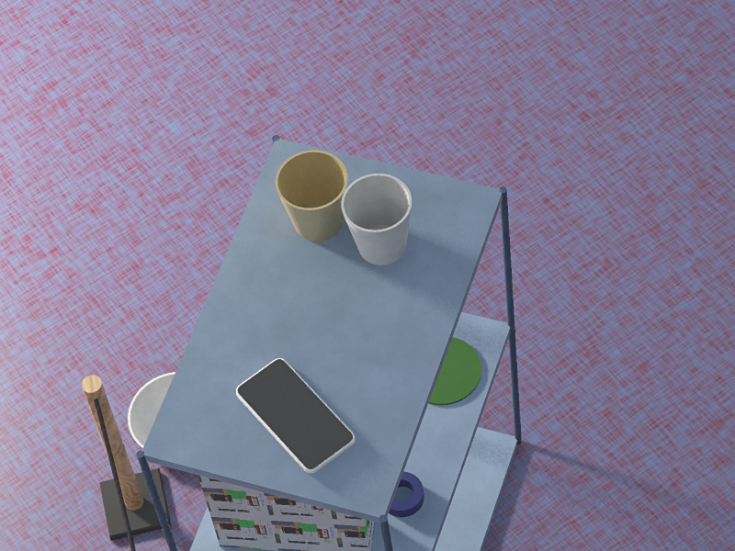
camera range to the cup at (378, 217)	9.4 feet
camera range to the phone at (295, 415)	9.0 feet
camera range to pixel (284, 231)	9.5 feet
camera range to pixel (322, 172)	9.4 feet
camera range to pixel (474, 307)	11.7 feet
